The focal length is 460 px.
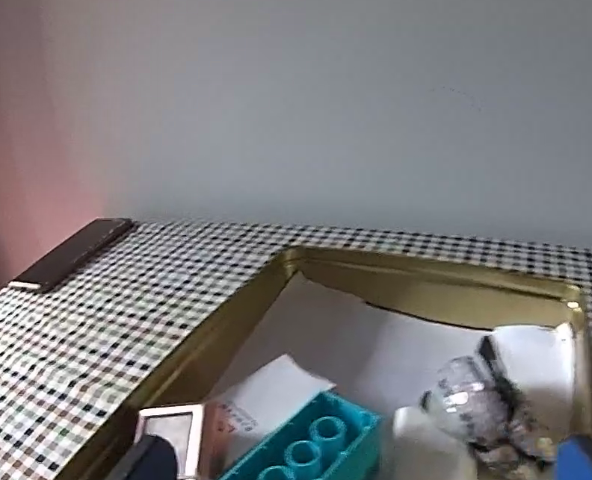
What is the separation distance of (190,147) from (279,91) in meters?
0.130

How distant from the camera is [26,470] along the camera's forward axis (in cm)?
21.2

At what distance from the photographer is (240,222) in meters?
0.500

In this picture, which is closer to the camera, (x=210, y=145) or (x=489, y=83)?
(x=489, y=83)

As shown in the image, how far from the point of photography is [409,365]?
25.0 centimetres

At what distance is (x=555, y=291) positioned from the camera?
0.231 meters

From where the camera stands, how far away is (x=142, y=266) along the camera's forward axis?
437 millimetres

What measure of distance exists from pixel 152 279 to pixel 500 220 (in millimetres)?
331

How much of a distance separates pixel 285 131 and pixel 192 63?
5.28 inches

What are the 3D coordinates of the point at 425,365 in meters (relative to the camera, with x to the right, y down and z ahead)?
(0.074, 0.072, 0.248)

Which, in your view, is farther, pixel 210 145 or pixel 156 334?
pixel 210 145

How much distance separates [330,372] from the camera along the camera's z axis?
0.250 metres

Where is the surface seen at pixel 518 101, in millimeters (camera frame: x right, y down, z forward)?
(189, -128, 356)

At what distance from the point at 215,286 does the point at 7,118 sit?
537mm

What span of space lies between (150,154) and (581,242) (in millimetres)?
489

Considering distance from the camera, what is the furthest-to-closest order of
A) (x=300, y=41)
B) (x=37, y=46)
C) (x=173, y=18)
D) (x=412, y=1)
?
(x=37, y=46) > (x=173, y=18) > (x=300, y=41) > (x=412, y=1)

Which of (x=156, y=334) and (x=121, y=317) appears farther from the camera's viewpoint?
(x=121, y=317)

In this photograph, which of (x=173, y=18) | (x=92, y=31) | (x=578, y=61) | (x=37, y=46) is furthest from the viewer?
(x=37, y=46)

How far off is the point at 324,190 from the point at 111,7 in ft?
1.153

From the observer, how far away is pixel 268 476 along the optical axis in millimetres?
152

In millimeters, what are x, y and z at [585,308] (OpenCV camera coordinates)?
(152, 33, 205)

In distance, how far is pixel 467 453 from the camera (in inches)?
6.49

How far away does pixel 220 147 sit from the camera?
0.496 meters
